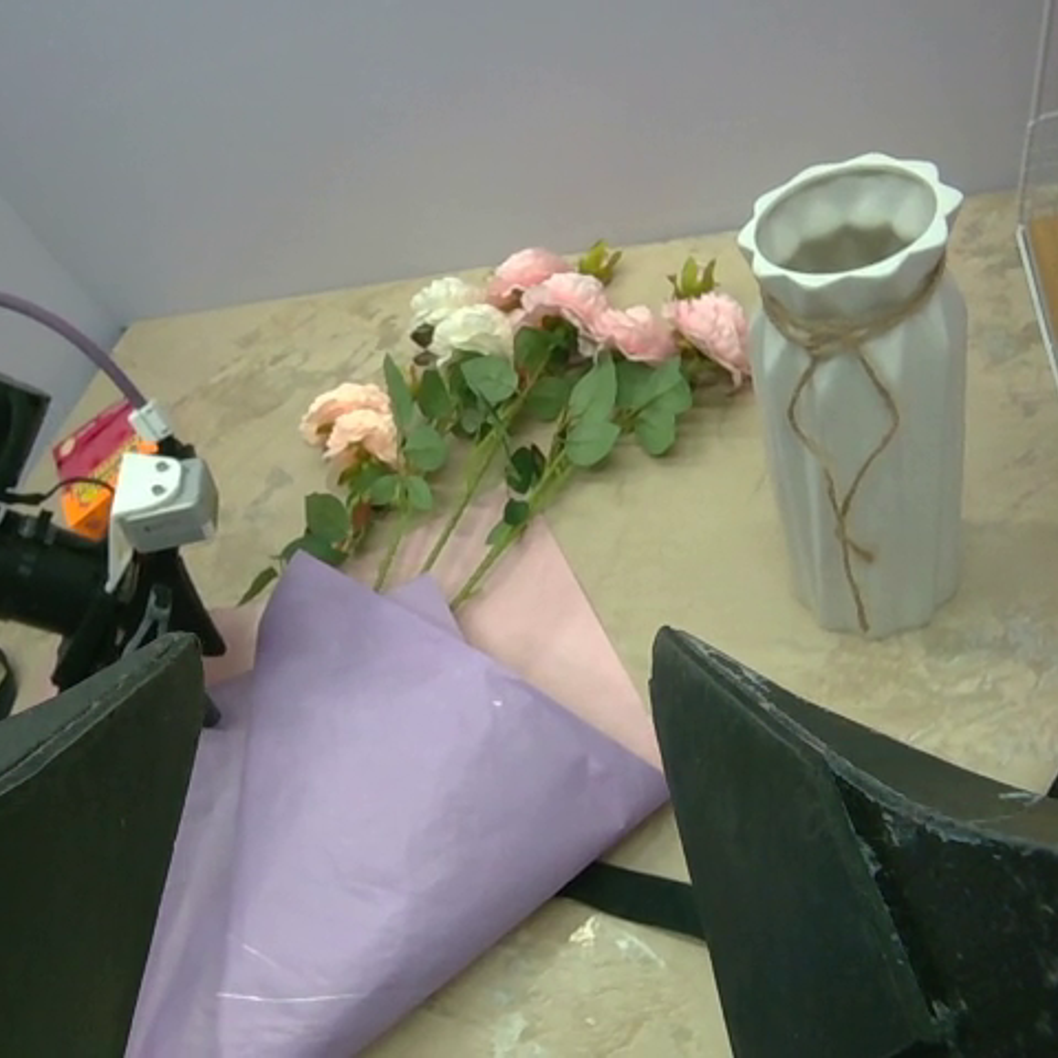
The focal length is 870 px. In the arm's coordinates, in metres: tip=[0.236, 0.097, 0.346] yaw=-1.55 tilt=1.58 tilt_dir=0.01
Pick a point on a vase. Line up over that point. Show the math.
Vase: at (858, 340)
Spot straight below the gripper: (745, 1030)
Error right in the image: about 0.114 m
Error up in the image: about 0.172 m
Image right, in the arm's axes = (cos(yaw), sin(yaw)) = (cos(-1.55), sin(-1.55)) = (0.021, -1.000)
Image up, in the arm's axes = (-sin(yaw), cos(yaw)) = (1.000, 0.021)
Move = error right * image right + error up * image up = 0.114 * (0.021, -1.000) + 0.172 * (1.000, 0.021) = (0.174, -0.110) m
Target = tip + move = (0.236, 0.097) + (0.174, -0.110) = (0.410, -0.013) m
Length of the move = sqrt(0.174^2 + (-0.110)^2) = 0.206 m
Lined up before moving (within 0.02 m)? 0.206 >= 0.02, so no
